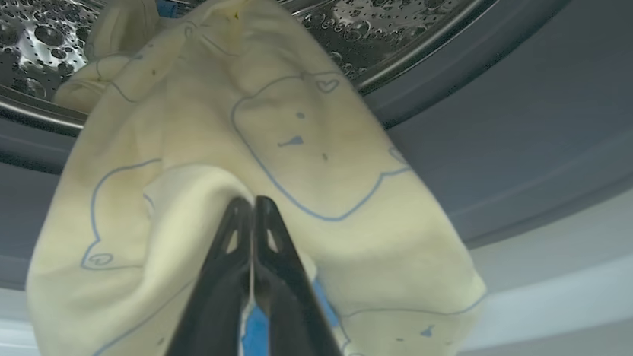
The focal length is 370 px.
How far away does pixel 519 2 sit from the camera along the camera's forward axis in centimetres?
13.9

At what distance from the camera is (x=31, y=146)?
163 millimetres

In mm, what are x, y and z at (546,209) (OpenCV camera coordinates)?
(68, 9, 124)

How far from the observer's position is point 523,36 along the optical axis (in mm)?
130

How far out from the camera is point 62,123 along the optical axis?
0.179 m

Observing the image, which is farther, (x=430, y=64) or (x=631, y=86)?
(x=430, y=64)

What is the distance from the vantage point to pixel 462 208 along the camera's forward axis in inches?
5.01

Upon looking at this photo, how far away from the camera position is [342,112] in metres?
0.139

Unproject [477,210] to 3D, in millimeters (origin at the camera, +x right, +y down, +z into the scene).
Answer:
(49, 10, 126)

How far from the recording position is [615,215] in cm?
14.2

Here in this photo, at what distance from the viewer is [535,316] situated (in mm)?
190

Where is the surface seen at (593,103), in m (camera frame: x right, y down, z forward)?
(0.070, -0.019, 0.105)

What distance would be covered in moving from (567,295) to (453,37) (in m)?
0.121

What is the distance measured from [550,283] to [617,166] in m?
0.089

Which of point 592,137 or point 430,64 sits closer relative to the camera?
point 592,137

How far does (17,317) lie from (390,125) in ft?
0.713

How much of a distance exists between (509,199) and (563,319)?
0.100m

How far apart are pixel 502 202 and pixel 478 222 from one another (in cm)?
1.1

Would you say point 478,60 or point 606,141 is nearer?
point 606,141

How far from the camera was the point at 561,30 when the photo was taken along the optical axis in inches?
4.62
